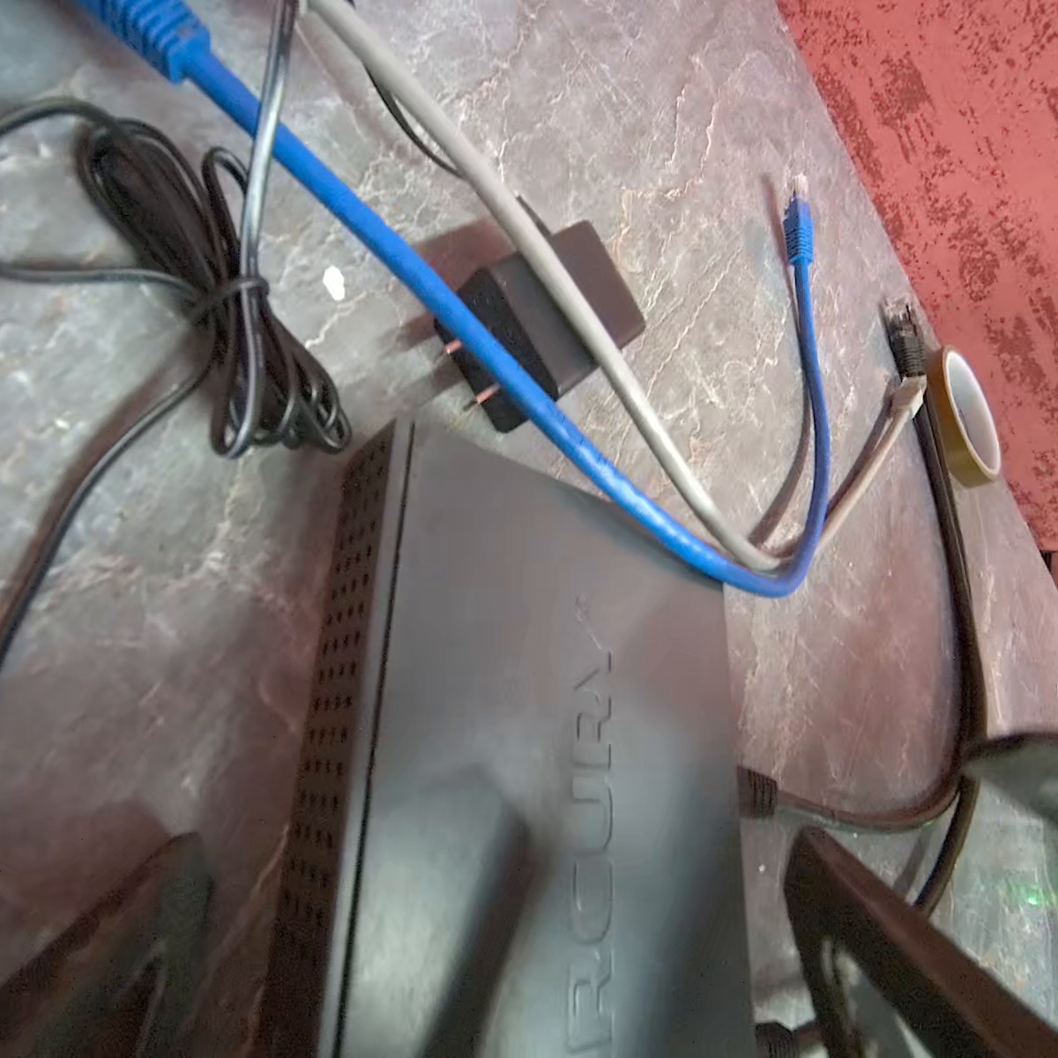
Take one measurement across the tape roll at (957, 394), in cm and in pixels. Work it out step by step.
True size ~ 8.3 cm
Edges: (945, 347), (983, 484)
Size in the image = sqrt((983 - 945)**2 + (484 - 347)**2) = 142 px
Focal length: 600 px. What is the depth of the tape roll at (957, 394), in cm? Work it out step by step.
Distance from the camera = focal length * true size / size in the image = 600 * 8.3 / 142 = 35.1 cm
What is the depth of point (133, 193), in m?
0.11
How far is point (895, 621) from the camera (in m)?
0.29
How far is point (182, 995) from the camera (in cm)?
8.8
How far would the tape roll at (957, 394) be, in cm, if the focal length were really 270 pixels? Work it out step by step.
Distance from the camera = focal length * true size / size in the image = 270 * 8.3 / 142 = 15.8 cm
